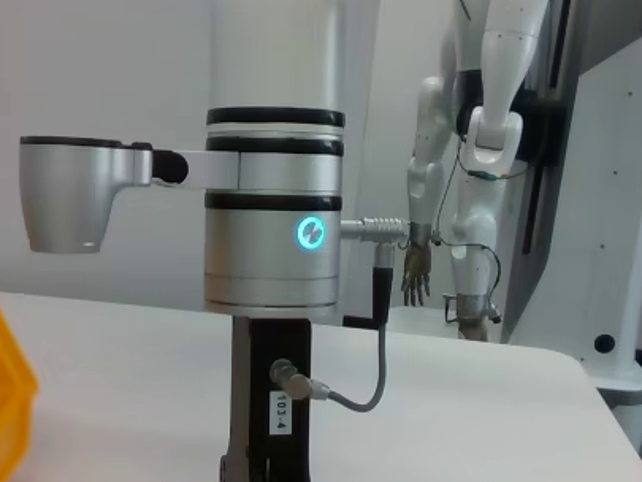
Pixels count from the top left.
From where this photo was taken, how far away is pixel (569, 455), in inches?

Approximately 25.9 in

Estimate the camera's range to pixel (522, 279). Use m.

Approximately 2.200 m

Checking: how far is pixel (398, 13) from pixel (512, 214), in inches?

Approximately 32.9 in

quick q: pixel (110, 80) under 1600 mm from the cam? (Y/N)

Y

